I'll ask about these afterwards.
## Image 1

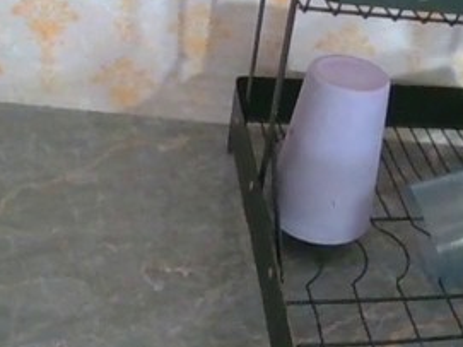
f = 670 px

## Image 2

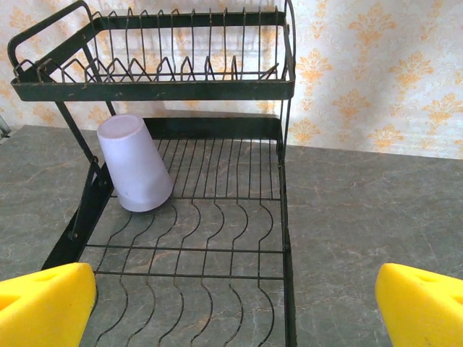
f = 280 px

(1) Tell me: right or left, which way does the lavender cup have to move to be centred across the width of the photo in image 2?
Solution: Right
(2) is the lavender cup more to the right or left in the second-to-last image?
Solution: Right
